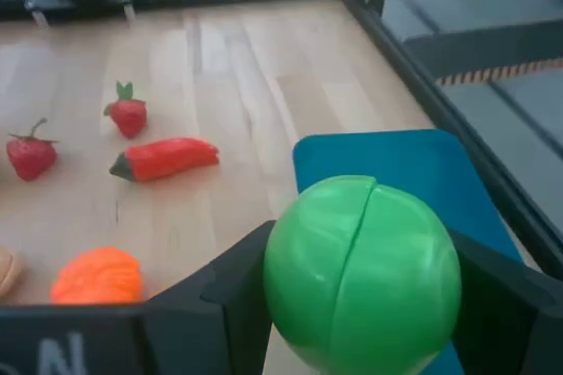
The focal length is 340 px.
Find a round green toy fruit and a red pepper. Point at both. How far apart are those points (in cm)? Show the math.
Round green toy fruit: at (363, 282), depth ≈ 6.8 cm
Red pepper: at (164, 157), depth ≈ 28.6 cm
Gap in the image plane ≈ 14.5 cm
Depth gap = 28.6 − 6.8 = 21.8 cm
Total distance = √(gap in the image plane² + depth gap²) = √(14.5² + 21.8²) = 26.2 cm
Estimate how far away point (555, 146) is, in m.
1.67
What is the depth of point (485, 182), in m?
0.32
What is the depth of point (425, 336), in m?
0.07
